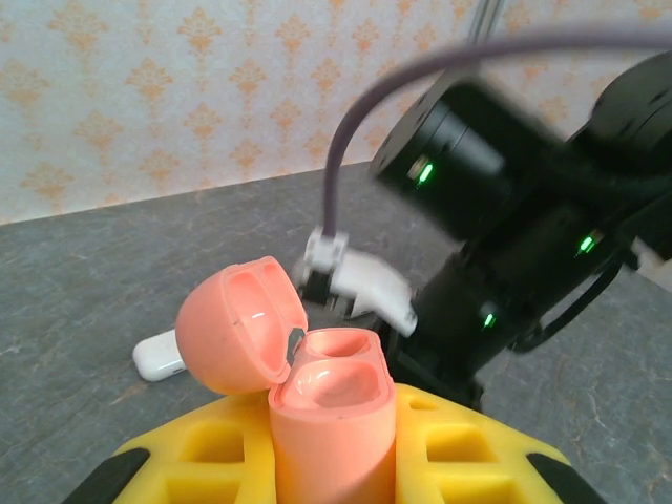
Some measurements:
**From the spot at pixel (228, 200), how far is the spot at pixel (88, 228)? (Unit: inches)**
7.7 in.

**What distance separates the spot at pixel (303, 281) from the spot at pixel (215, 460)? (Unit: inches)**
6.3 in.

**Is it the case that the spot at pixel (215, 460) is closer to the camera than the spot at pixel (413, 310)? Yes or no?**
Yes.

